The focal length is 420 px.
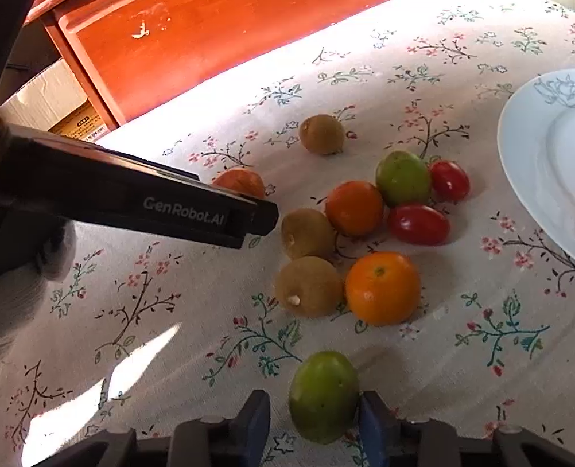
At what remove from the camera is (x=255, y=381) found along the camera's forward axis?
0.18 meters

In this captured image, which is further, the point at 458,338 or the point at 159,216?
the point at 458,338

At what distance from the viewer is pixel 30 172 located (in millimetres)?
109

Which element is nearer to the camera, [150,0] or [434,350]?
[434,350]

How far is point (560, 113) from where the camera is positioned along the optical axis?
0.744 feet

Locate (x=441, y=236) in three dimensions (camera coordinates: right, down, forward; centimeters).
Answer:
(7.3, 0.0, 19.5)

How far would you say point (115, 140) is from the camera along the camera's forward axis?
0.37 metres

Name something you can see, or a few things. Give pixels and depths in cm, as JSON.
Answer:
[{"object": "oval green fruit", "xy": [324, 396], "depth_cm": 14.4}]

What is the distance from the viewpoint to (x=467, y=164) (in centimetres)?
23.2

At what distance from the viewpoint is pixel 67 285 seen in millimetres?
259

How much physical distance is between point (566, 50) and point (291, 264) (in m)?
0.30

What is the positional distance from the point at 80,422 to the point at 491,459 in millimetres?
197

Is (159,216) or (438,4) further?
(438,4)

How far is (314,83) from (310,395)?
0.855ft

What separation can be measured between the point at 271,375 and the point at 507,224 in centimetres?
13.9

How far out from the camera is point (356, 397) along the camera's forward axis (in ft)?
0.48

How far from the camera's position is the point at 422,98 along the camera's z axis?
284 mm

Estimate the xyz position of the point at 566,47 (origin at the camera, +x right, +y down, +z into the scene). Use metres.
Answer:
(0.231, -0.171, 0.284)
